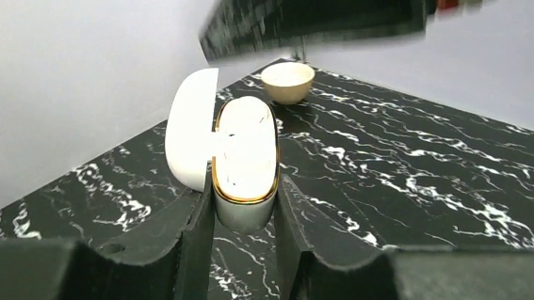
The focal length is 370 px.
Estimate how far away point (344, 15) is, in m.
0.12
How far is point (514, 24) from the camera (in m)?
0.65
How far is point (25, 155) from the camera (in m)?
0.63
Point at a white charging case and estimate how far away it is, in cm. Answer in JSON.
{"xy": [241, 150], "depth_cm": 12.2}
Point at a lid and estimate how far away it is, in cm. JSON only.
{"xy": [188, 133], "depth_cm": 11.9}
